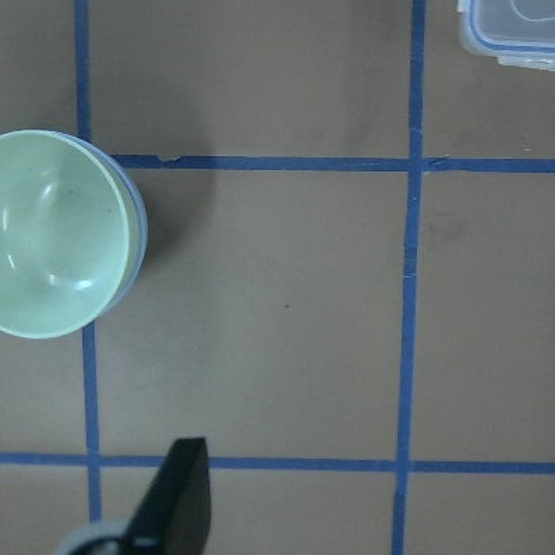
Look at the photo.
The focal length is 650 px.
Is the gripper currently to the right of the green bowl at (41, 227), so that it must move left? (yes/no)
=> yes
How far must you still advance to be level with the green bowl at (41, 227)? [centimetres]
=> 32.6 centimetres
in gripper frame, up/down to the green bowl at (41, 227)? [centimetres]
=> up by 1.6 centimetres
